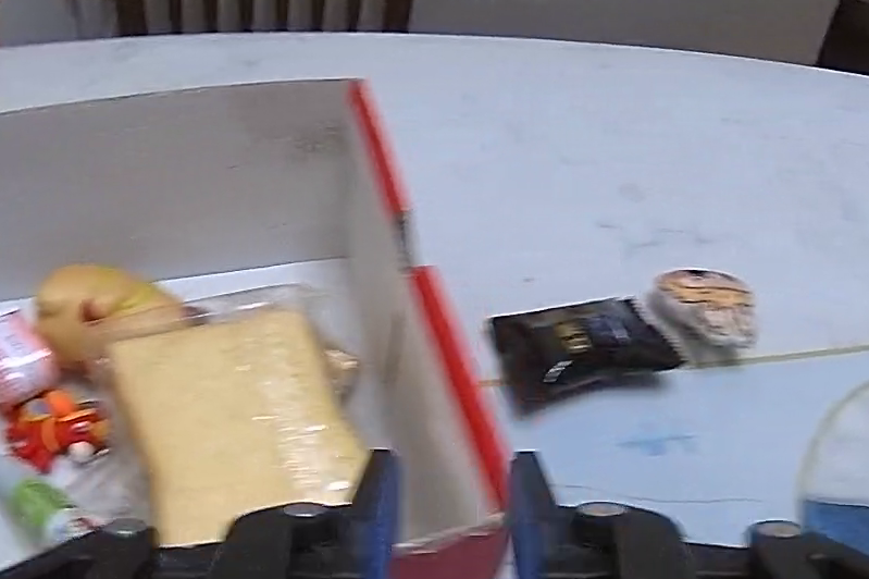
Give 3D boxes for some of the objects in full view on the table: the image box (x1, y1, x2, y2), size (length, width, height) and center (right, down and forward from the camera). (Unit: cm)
black snack packet: [491, 298, 684, 408]; [7.9, 4.8, 2.7]; [7.0, 2.8, 37.6] cm

